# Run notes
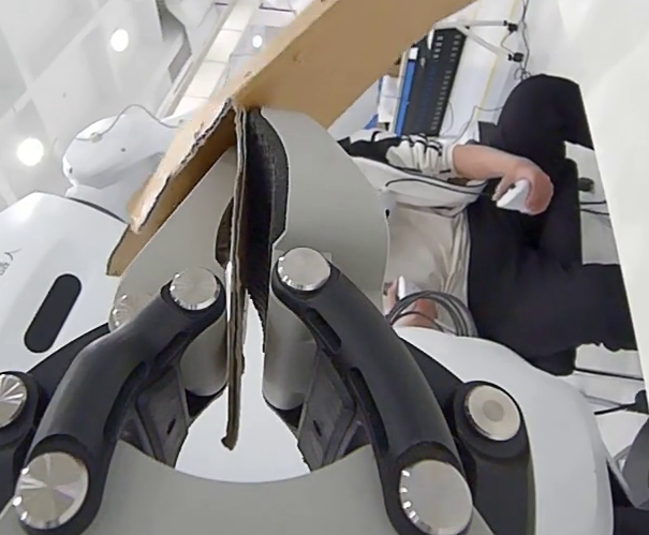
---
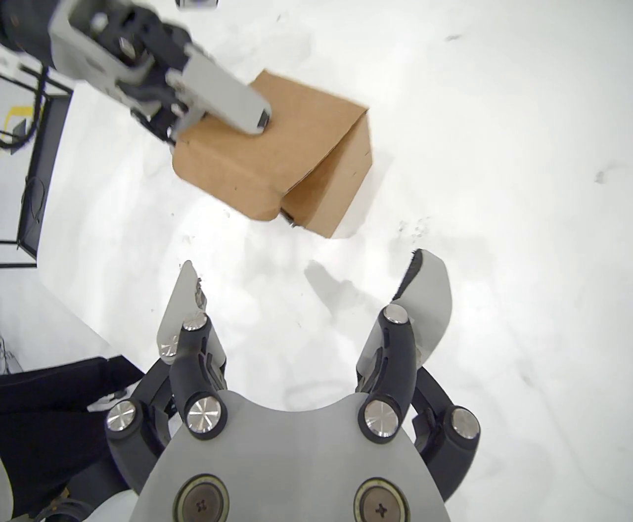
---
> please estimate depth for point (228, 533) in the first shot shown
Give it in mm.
63
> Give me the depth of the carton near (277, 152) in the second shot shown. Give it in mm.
125
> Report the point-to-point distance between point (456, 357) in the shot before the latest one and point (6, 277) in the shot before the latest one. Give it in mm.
386
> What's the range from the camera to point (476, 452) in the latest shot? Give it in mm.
176
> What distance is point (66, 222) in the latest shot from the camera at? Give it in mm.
386
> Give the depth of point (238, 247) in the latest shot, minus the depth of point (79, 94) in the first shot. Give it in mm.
-3464
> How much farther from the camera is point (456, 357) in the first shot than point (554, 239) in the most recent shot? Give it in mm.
327
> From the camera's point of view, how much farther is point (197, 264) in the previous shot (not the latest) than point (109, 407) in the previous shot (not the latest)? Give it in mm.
23
